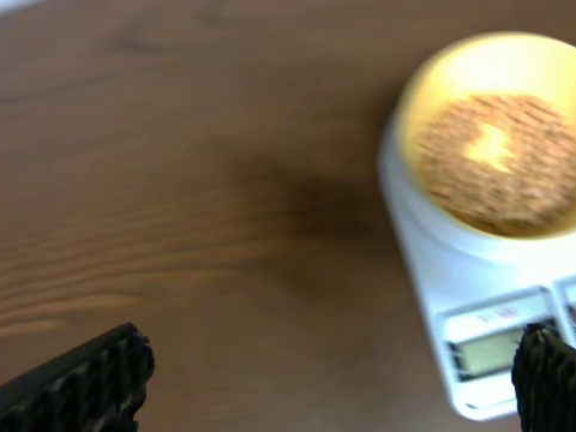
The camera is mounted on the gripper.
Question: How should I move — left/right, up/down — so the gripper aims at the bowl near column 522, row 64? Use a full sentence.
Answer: Move 10.8 centimeters to the right and 5.3 centimeters up to align with the bowl near column 522, row 64.

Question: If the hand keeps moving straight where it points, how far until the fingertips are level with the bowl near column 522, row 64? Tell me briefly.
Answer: Still 17.1 centimeters.

